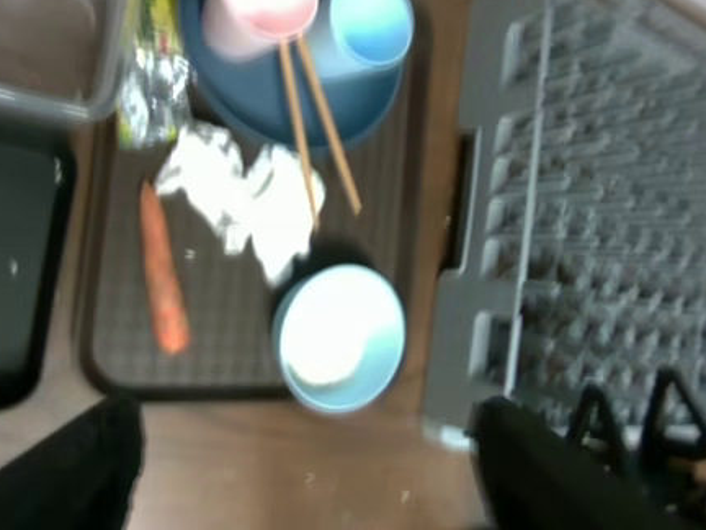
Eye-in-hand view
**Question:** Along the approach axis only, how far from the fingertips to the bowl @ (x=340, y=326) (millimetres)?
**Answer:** 328 mm

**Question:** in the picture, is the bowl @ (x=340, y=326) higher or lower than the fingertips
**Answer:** higher

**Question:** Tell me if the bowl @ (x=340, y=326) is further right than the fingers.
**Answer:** yep

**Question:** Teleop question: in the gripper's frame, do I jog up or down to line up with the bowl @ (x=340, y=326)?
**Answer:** down

